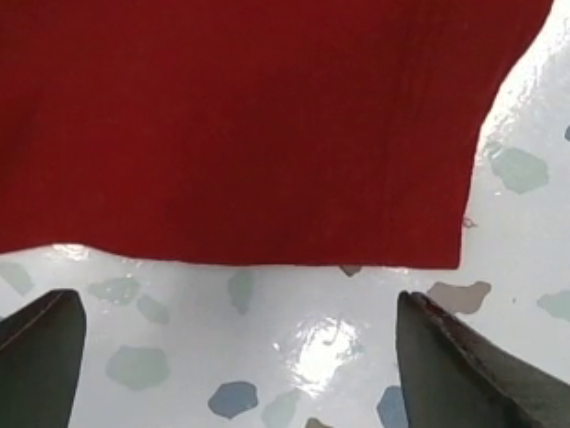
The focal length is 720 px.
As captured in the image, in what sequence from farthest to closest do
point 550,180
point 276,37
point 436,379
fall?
1. point 550,180
2. point 276,37
3. point 436,379

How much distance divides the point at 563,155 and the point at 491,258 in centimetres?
3.7

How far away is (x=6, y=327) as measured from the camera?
0.390ft

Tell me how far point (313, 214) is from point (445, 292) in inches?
1.95

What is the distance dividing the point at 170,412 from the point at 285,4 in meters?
0.130

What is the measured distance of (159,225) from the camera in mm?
207

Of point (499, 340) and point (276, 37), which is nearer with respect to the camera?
point (276, 37)

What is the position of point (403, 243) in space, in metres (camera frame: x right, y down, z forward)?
(0.035, 0.009, 0.213)

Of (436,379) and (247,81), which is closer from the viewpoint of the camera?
(436,379)

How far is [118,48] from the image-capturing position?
0.188 meters

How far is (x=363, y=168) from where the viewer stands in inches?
7.98

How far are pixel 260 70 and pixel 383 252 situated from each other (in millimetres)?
66

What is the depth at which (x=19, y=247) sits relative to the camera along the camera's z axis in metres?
0.212

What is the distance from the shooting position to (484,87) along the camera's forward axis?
197 mm

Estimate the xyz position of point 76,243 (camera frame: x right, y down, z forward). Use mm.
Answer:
(-61, 8, 210)

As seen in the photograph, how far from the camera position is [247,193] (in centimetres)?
20.3

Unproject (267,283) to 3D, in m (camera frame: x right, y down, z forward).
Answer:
(-0.005, 0.021, 0.220)

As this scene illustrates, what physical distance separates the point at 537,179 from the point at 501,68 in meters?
0.039

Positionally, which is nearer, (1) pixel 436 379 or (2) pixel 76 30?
(1) pixel 436 379

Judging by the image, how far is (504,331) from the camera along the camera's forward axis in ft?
0.735

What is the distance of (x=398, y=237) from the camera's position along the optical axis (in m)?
0.212

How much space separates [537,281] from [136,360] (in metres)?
0.126

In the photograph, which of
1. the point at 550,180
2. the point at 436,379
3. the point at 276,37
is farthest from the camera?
the point at 550,180
